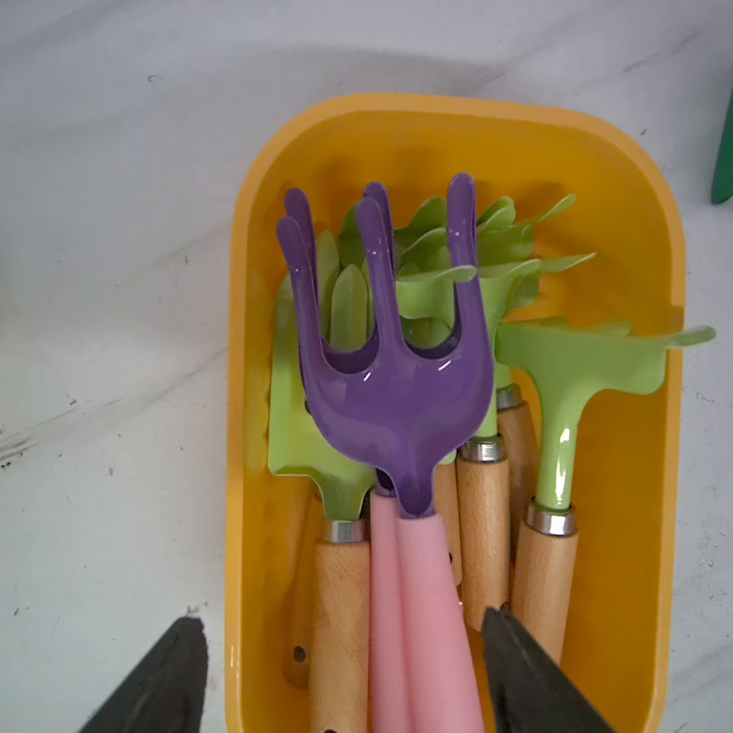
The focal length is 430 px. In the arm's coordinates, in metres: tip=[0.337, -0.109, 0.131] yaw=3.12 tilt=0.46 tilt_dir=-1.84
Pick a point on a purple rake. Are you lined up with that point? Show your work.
Purple rake: pixel (397, 395)
Going straight down, the gripper lands at: (303, 494)
Error right in the image ~ 0.028 m
Error up in the image ~ 0.047 m
Image right, in the arm's axes = (cos(yaw), sin(yaw)) = (cos(3.12), sin(3.12)) = (-1.000, 0.022)
Image up, in the arm's axes = (-sin(yaw), cos(yaw)) = (-0.022, -1.000)
Move = error right * image right + error up * image up = 0.028 * (-1.000, 0.022) + 0.047 * (-0.022, -1.000) = (-0.029, -0.046) m
Target = tip + move = (0.337, -0.109) + (-0.029, -0.046) = (0.308, -0.155) m
Distance to move = sqrt((-0.029)**2 + (-0.046)**2) = 0.054 m
Lined up (within 0.02 m)? 0.054 >= 0.02, so no
